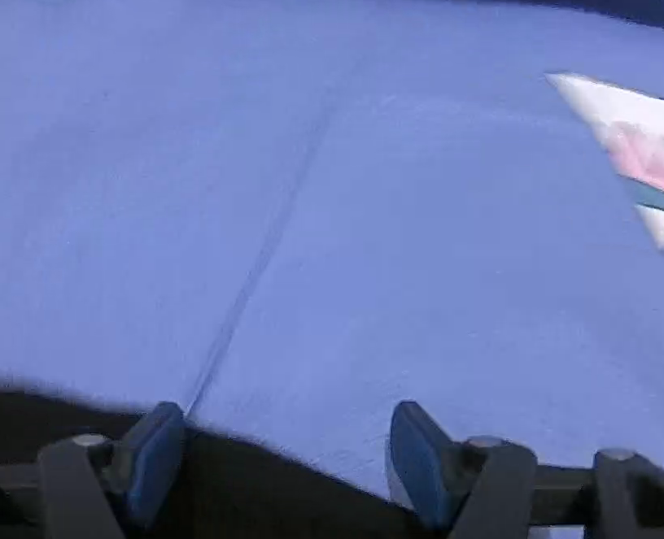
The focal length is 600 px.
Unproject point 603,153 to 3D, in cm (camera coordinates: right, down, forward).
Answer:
(11.6, -4.9, 23.7)

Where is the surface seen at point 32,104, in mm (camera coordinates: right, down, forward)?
(-167, -93, 301)

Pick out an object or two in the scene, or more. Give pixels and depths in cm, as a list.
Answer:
- sheet [379, 173]: 24.4 cm

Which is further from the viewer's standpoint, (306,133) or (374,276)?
(306,133)

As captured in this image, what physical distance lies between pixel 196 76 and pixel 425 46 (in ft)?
0.393

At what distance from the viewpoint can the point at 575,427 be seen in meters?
0.169

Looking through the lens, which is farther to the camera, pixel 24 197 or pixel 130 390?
pixel 24 197

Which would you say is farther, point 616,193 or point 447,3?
point 447,3

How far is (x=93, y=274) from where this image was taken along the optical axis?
0.745 feet

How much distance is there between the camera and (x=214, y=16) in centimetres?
33.3

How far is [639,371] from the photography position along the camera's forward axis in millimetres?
177

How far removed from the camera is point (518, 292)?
201 millimetres

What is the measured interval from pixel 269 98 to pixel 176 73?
0.060m

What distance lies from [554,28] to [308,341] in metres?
0.223

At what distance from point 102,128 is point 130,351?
0.437 feet

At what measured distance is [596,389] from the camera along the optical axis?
17.5cm

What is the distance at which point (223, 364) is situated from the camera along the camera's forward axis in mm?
198

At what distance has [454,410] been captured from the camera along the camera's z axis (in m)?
0.178
